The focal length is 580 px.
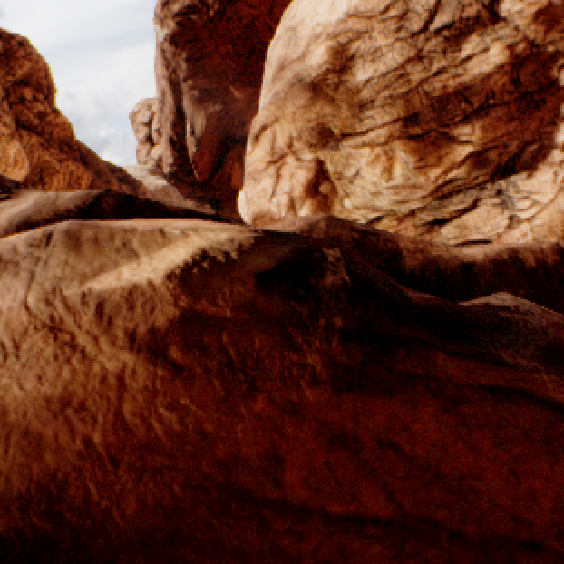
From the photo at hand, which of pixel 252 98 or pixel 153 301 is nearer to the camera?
pixel 153 301

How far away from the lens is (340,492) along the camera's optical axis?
10.6ft

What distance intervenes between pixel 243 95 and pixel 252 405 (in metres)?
49.1

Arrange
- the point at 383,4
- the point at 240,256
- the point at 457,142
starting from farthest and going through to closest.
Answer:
1. the point at 383,4
2. the point at 457,142
3. the point at 240,256

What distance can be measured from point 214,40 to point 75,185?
2178 cm

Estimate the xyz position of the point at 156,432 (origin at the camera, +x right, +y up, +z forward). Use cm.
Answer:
(-72, -89, 331)

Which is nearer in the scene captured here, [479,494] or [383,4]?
[479,494]

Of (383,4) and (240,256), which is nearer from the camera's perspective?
(240,256)

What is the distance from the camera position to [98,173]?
39.7m

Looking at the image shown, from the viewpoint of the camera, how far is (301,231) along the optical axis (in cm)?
775

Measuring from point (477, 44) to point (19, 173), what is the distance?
21.5 metres

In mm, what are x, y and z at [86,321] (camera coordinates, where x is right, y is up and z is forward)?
(-1204, -276, 3674)

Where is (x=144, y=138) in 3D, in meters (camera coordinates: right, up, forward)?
(-15.87, 15.99, 72.58)

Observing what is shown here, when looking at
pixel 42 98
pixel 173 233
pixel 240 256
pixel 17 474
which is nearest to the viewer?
pixel 17 474

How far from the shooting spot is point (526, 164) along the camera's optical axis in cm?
2713

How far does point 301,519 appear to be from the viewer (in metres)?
3.12

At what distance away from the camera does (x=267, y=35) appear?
165 ft

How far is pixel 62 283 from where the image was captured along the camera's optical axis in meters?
3.85

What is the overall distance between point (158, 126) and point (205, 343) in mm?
59207

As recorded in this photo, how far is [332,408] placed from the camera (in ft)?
11.1

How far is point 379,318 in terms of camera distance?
3.67 m

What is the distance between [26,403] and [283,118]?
29.3 metres

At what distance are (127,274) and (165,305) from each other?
39cm
